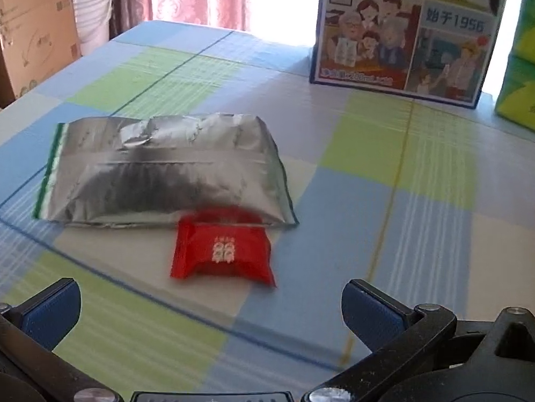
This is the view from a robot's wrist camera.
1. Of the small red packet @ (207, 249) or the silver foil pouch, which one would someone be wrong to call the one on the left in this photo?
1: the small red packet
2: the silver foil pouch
1
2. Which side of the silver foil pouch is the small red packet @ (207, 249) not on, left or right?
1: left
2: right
1
